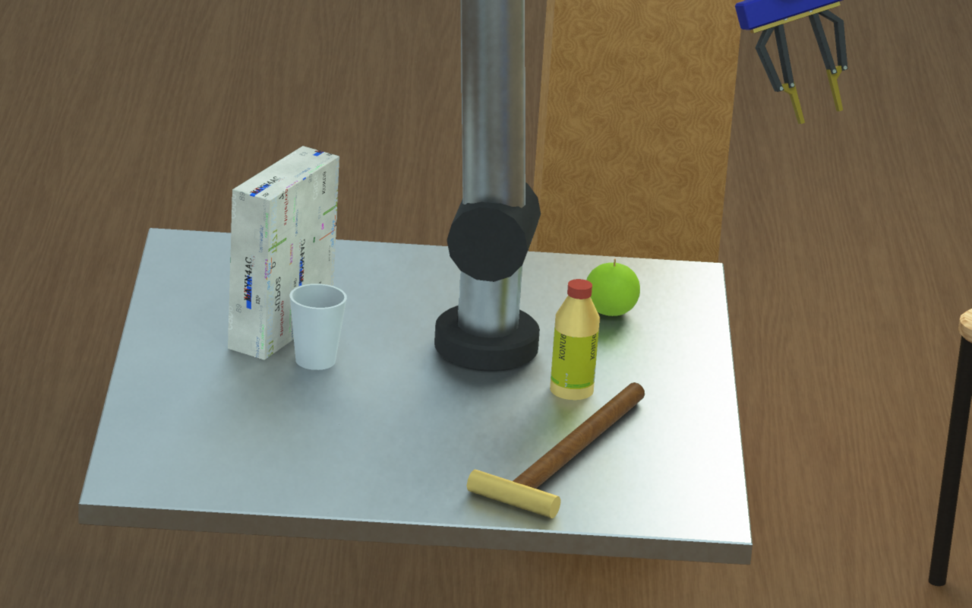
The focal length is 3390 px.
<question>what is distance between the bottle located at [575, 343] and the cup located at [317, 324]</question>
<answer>about 0.3 m</answer>
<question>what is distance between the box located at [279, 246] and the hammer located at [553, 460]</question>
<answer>about 0.5 m</answer>
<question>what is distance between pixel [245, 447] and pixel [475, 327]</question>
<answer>about 0.4 m</answer>
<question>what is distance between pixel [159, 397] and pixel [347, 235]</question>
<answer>about 2.2 m</answer>
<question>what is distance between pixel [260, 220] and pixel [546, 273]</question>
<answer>about 0.5 m</answer>
